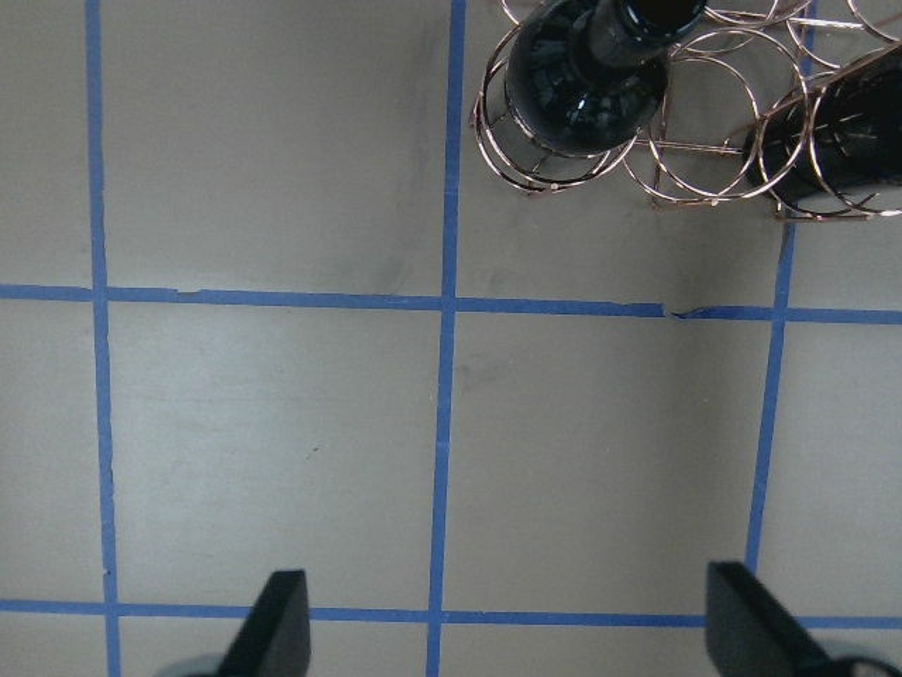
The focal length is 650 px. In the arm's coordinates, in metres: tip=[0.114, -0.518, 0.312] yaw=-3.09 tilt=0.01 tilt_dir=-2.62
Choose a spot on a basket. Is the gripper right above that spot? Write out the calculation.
Basket: at (703, 155)
Going straight down, the gripper lands at: (468, 381)
Error right in the picture ≈ 0.164 m
Error up in the picture ≈ 0.156 m
Picture right, in the arm's axes = (cos(yaw), sin(yaw)) = (cos(-3.09), sin(-3.09)) = (-0.999, -0.052)
Picture up, in the arm's axes = (-sin(yaw), cos(yaw)) = (0.052, -0.999)
Move = error right × picture right + error up × picture up = 0.164 × (-0.999, -0.052) + 0.156 × (0.052, -0.999) = (-0.156, -0.164) m
Goal = tip + move = (0.114, -0.518) + (-0.156, -0.164) = (-0.042, -0.682) m
Distance to move = √((-0.156)² + (-0.164)²) = 0.226 m
Lined up (within 0.02 m)? 0.226 ≥ 0.02, so no
